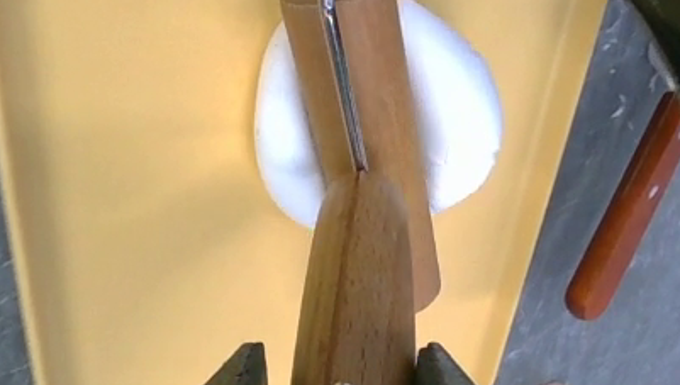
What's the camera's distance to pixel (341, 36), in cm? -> Looks like 18.6cm.
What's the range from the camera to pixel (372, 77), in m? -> Depth: 0.192m.
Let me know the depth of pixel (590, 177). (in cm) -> Looks like 36.6cm.
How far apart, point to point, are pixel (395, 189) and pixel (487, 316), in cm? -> Around 20.1cm, point to point.
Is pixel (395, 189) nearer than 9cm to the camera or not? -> No.
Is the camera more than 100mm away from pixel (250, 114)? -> Yes.
